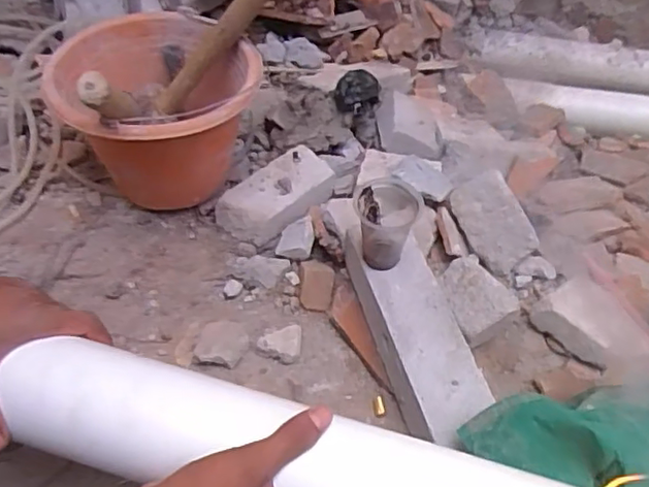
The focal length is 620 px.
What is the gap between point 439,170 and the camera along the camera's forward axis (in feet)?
2.79

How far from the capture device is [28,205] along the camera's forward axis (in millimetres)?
812

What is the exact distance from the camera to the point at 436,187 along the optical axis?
32.72 inches

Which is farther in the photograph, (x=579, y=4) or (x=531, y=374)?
(x=579, y=4)

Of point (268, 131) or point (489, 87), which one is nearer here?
point (268, 131)

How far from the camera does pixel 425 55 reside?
1152 millimetres

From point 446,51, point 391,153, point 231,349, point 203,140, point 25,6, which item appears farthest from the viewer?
point 446,51

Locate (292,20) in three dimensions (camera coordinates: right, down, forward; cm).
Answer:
(-5.6, -38.7, 108.0)

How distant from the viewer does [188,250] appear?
2.648ft

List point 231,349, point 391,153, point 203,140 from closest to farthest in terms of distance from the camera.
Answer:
point 231,349, point 203,140, point 391,153

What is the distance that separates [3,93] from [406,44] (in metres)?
0.66

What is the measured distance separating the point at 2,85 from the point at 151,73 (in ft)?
0.74

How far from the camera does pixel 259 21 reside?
1101mm

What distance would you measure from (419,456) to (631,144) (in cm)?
75.2

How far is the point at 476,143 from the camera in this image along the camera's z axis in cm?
89.6

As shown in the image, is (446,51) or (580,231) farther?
(446,51)

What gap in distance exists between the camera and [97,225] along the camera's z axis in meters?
0.81

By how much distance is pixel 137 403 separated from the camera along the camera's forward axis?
431 millimetres

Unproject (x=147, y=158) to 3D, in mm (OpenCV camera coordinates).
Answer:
(-242, -116, 843)

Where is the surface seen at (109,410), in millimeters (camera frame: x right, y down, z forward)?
(-150, 116, 431)

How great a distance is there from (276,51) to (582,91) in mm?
610

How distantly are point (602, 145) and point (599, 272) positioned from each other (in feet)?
1.05

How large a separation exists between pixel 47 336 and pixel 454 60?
943 mm
